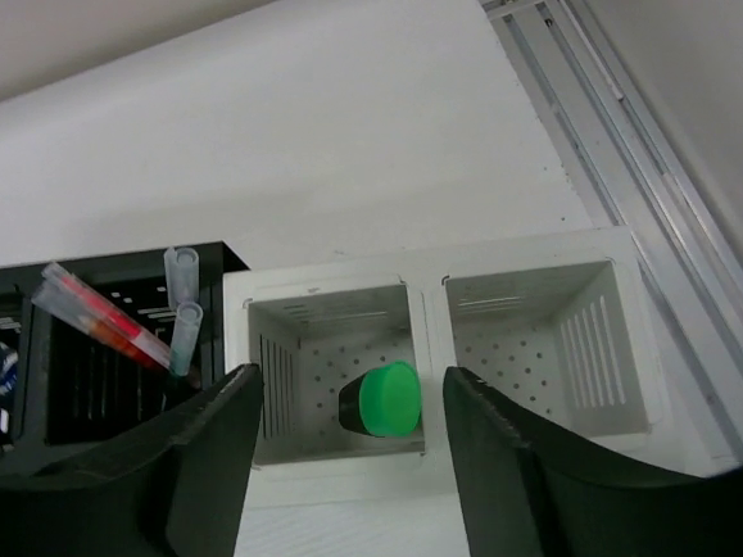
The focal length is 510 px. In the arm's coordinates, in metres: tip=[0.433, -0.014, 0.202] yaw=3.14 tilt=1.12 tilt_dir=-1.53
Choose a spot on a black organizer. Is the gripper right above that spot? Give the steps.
Black organizer: pixel (81, 394)
Where the gripper would land: (372, 400)
Offset right in the picture ≈ -0.149 m
Offset up in the picture ≈ 0.005 m
Picture right, in the arm's axes = (cos(yaw), sin(yaw)) = (cos(3.14), sin(3.14)) = (-1.000, 0.002)
Picture up, in the arm's axes = (-sin(yaw), cos(yaw)) = (-0.002, -1.000)
Move = offset right × picture right + offset up × picture up = -0.149 × (-1.000, 0.002) + 0.005 × (-0.002, -1.000) = (0.149, -0.005) m
Goal = tip + move = (0.433, -0.014) + (0.149, -0.005) = (0.582, -0.019) m
Distance to move = √(0.149² + (-0.005)²) = 0.149 m
Lined up (within 0.02 m)? 0.149 ≥ 0.02, so no
